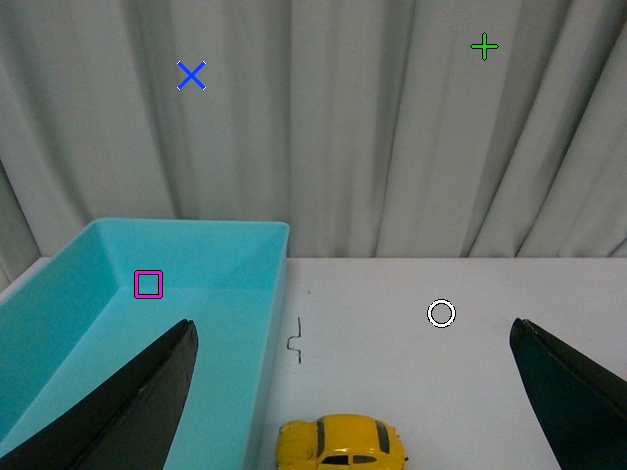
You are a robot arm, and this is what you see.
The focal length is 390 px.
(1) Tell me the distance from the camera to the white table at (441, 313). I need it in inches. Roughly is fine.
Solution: Close to 19in.
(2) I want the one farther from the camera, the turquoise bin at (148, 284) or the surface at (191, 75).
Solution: It would be the turquoise bin at (148, 284).
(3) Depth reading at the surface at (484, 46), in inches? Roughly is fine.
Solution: Depth: 16in.
